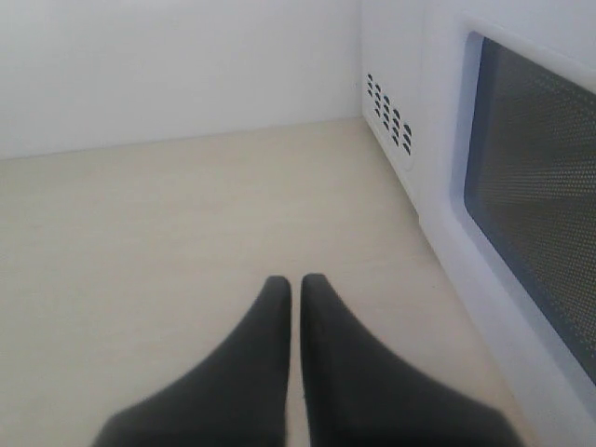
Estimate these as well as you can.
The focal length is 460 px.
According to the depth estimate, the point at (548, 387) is 240 millimetres from the camera.
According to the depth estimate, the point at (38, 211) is 514 millimetres from the camera.
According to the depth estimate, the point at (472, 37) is 301 millimetres from the camera.
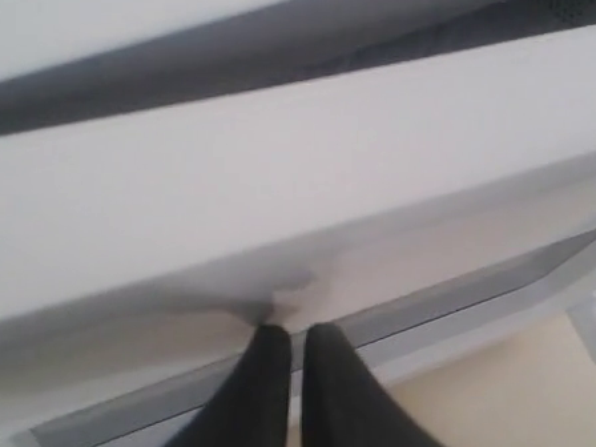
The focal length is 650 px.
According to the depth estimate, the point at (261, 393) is 92 millimetres from the camera.
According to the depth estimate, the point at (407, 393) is 346 millimetres from the camera.
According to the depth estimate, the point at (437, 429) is 339 millimetres from the camera.
